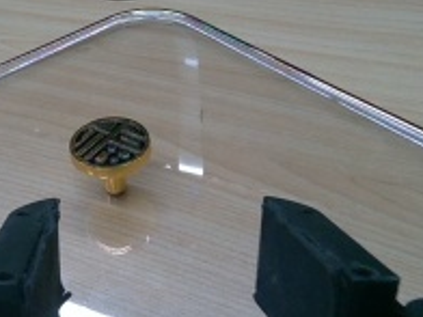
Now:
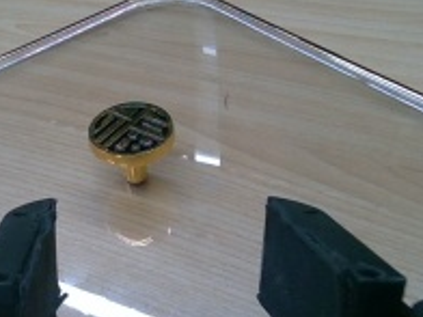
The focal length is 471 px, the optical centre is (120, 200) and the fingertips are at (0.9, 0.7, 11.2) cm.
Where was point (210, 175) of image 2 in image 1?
[185, 186]
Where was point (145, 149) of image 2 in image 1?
[123, 162]
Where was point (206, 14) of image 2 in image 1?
[183, 32]
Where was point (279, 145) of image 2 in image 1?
[251, 157]
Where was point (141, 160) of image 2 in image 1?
[119, 172]
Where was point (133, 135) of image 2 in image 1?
[111, 148]
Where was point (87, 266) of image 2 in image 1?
[68, 273]
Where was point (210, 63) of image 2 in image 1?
[186, 79]
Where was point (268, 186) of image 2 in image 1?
[240, 196]
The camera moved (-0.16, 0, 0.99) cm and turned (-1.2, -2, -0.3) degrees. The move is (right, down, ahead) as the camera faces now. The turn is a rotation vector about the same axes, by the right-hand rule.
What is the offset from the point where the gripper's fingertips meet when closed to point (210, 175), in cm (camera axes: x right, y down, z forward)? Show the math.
Match in image 1: (185, 186)
Lens distortion: small
Corrected for the turn = (185, 186) rotated by (1.2, 2, 0.3) degrees = (202, 176)
Parallax in x = 202 - 210 = -8 px, too small to triangulate
Depth by eye ≈ 19.7 cm
Right of the camera = (x - centre x) · depth / focal length = (210 - 120) · 19.7 / 471 = 3.8 cm
Down from the camera = (y - centre y) · depth / focal length = (175 - 200) · 19.7 / 471 = -1.0 cm
From the fingertips = (right, down, depth) - fingertips = (3.8, -1.0, 19.7) - (0.9, 0.7, 11.2) = (2.9, -1.7, 8.5) cm
Would closing now pinch that exact spot? no
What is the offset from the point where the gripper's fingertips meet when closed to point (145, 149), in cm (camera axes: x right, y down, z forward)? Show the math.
Match in image 1: (123, 162)
Lens distortion: small
Corrected for the turn = (123, 162) rotated by (1.2, 2, 0.3) degrees = (140, 152)
Parallax in x = 140 - 145 = -5 px, too small to triangulate
Depth by eye ≈ 17.0 cm
Right of the camera = (x - centre x) · depth / focal length = (145 - 120) · 17.0 / 471 = 0.9 cm
Down from the camera = (y - centre y) · depth / focal length = (149 - 200) · 17.0 / 471 = -1.8 cm
From the fingertips = (right, down, depth) - fingertips = (0.9, -1.8, 17.0) - (0.9, 0.7, 11.2) = (0.0, -2.5, 5.8) cm
Would closing now pinch that exact spot? no
